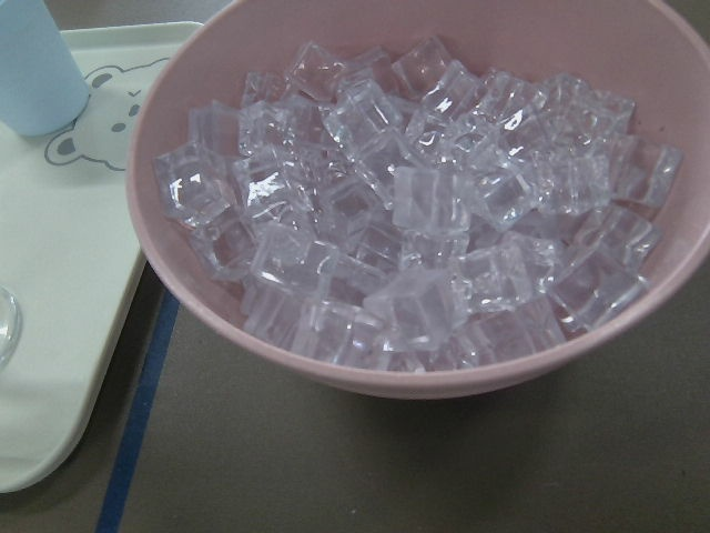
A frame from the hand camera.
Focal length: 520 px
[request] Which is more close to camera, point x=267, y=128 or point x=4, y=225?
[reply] Point x=267, y=128
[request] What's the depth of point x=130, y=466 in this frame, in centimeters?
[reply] 22.2 cm
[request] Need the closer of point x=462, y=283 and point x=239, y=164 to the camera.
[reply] Point x=462, y=283
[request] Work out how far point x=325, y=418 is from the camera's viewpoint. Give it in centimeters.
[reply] 22.1 cm
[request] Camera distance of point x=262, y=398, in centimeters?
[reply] 23.0 cm
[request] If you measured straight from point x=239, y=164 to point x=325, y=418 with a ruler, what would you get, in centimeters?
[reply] 11.1 cm
